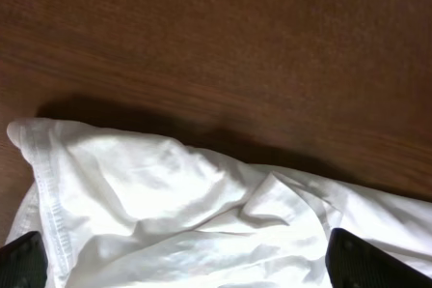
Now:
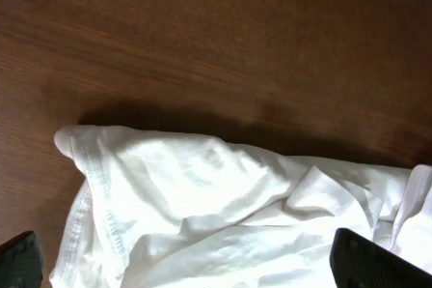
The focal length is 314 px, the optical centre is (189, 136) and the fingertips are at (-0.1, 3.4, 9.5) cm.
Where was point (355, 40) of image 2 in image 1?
[345, 61]
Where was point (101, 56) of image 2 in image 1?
[99, 80]
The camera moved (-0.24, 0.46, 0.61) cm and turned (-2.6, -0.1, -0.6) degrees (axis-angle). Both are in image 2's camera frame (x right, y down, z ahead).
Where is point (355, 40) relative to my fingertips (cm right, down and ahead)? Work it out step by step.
Same point in image 1: (345, 61)
Lens distortion: small
With the camera's turn undone = (345, 61) rotated by (2.6, 0.1, 0.6) degrees = (348, 47)
Shift in x = 348 - 355 = -7 px, too small to triangulate
Depth ≈ 25.4 cm
Right of the camera ≈ 13.6 cm
Down from the camera ≈ -7.8 cm
Offset = (right, down, depth) - fingertips = (13.6, -7.8, 25.4) - (-0.1, 3.4, 9.5) = (13.7, -11.2, 15.9) cm
If I closed now, would that point be between the fingertips? no
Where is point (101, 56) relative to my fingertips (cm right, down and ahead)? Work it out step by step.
Same point in image 1: (99, 80)
Lens distortion: small
With the camera's turn undone = (99, 80) rotated by (2.6, 0.1, 0.6) degrees = (99, 64)
Shift in y = 64 - 56 = 8 px, too small to triangulate
Depth ≈ 22.4 cm
Right of the camera = (x - centre x) * depth / focal length = (101 - 189) * 22.4 / 314 = -6.3 cm
Down from the camera = (y - centre y) * depth / focal length = (56 - 136) * 22.4 / 314 = -5.7 cm
Offset = (right, down, depth) - fingertips = (-6.3, -5.7, 22.4) - (-0.1, 3.4, 9.5) = (-6.2, -9.1, 12.9) cm
If I closed now, would that point be between the fingertips? no
